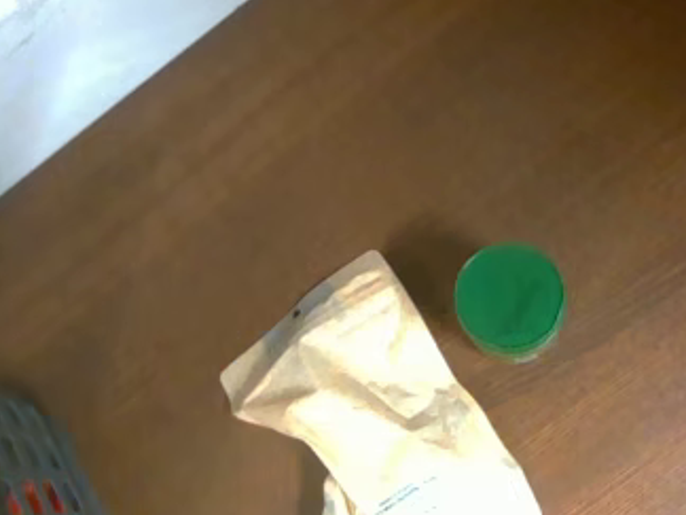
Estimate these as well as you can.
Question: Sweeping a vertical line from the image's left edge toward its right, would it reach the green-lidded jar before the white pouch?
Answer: No.

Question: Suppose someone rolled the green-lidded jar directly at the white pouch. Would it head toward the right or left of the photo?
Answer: Left.

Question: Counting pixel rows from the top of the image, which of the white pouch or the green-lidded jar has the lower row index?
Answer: The green-lidded jar.

